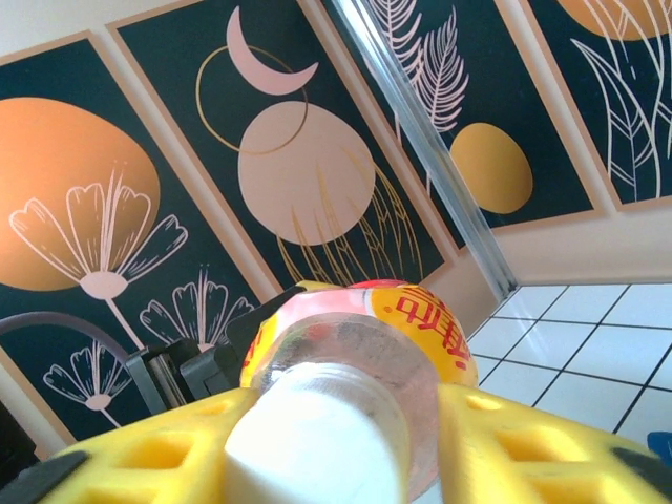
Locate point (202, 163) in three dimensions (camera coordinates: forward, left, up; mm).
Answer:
(646, 208, 145)

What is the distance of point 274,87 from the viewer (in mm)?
706

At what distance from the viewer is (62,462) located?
62mm

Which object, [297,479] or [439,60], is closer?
[297,479]

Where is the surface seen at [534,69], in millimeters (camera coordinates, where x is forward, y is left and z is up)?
(594, -288, 270)

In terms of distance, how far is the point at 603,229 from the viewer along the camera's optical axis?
25.52 inches

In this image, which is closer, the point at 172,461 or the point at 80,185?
the point at 172,461

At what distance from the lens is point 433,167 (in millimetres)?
820

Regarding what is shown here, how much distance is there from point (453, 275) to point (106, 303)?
613mm

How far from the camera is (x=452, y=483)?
0.273 ft

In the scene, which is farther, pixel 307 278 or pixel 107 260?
pixel 307 278

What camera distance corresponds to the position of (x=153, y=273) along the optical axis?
0.604 meters

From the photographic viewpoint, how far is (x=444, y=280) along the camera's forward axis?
823mm

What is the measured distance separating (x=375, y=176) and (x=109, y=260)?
0.466 meters

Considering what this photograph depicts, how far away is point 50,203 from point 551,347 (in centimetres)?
72.4

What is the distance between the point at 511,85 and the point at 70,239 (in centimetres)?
68.2

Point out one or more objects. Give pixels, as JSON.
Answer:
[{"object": "clear bottle", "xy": [363, 336]}]

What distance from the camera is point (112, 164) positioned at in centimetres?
59.1
